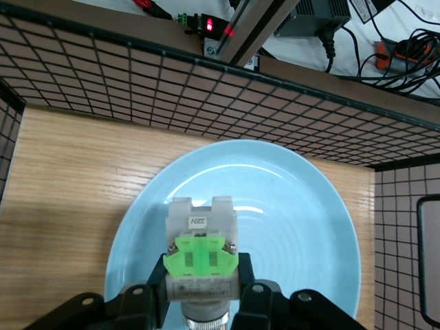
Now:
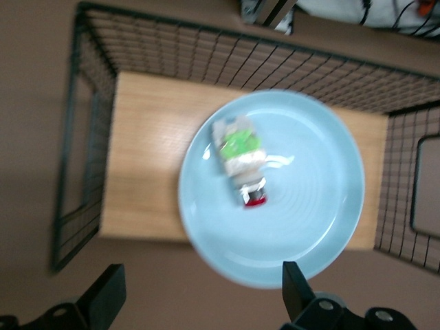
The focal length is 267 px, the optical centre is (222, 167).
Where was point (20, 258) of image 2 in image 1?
out of view
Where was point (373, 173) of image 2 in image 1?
[364, 237]
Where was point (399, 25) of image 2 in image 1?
[362, 75]
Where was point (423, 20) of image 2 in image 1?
[382, 72]
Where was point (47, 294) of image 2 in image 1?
out of view
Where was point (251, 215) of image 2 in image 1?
hidden
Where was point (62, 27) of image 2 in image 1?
out of view
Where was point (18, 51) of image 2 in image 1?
out of view
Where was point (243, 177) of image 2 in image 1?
hidden
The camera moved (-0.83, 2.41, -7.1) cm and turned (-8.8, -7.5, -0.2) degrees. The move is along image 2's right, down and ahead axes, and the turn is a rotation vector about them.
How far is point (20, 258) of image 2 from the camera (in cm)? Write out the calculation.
Same point in image 1: out of view, so can't triangulate
Estimated depth ≈ 36.8 cm
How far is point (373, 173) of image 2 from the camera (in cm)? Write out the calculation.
Same point in image 1: (364, 237)
Lens distortion: small
Corrected for the turn = (364, 237) rotated by (8.8, 7.5, 0.2) degrees = (407, 199)
Parallax in x = 407 - 373 = 34 px
Pixels from centre = 407 - 222 = 185 px
Depth = (focal length * move right - pixels from centre * move ahead) / parallax = (267 * (-0.83) - 185 * (-7.1)) / 34 = (-221.61 - (-1313.5)) / 34 = 1091.89 / 34 = 32.1 cm
